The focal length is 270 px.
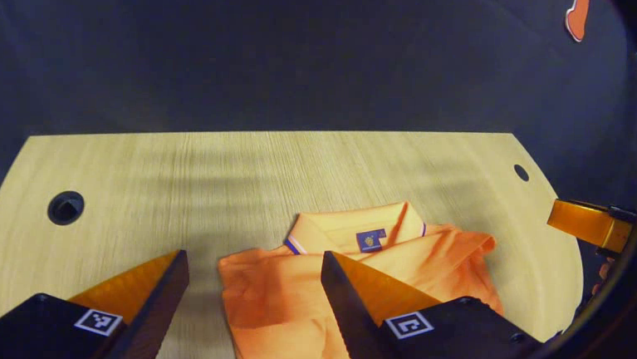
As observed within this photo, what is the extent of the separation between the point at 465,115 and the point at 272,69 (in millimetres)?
381

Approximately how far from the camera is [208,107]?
302mm

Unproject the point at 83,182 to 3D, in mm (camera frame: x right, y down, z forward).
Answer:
(-285, 14, 234)

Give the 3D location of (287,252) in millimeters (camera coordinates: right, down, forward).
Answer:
(-28, 85, 264)

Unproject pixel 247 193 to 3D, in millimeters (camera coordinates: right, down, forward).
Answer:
(-80, 19, 297)

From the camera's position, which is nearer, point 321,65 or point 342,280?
point 342,280

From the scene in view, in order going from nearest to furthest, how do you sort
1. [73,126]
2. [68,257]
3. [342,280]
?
[342,280] < [68,257] < [73,126]

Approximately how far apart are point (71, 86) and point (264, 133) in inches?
11.13

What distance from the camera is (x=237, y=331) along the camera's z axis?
0.645 ft

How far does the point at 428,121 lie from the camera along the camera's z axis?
0.43 metres

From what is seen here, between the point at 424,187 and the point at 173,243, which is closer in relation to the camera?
the point at 173,243

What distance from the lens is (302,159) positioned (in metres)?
0.35

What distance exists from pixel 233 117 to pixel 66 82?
238mm

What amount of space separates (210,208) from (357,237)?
6.62 inches

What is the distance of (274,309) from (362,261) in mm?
108

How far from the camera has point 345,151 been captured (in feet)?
1.26

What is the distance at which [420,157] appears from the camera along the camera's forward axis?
42.2 cm

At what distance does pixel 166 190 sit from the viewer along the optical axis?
26.7cm

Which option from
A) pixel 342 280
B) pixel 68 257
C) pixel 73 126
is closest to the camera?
pixel 342 280

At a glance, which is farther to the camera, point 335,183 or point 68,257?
point 335,183

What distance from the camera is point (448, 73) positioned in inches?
13.53

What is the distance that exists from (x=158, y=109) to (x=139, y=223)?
6.60 inches

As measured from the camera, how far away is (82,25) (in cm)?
14.6
